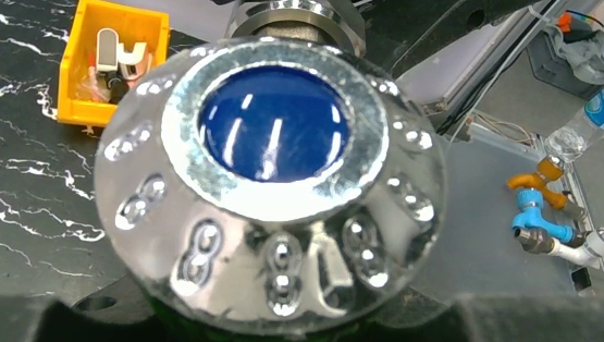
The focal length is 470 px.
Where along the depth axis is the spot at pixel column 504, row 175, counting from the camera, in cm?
Around 82.8 centimeters.

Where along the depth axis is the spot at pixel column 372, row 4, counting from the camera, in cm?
Around 18.1 centimeters.

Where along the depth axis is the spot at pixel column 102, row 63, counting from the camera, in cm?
Around 61.2 centimeters.

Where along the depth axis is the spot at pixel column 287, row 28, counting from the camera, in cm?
Around 12.2 centimeters.

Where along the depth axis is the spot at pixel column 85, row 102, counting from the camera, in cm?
Around 54.7 centimeters.

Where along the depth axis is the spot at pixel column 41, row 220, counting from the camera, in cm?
Around 49.1 centimeters.

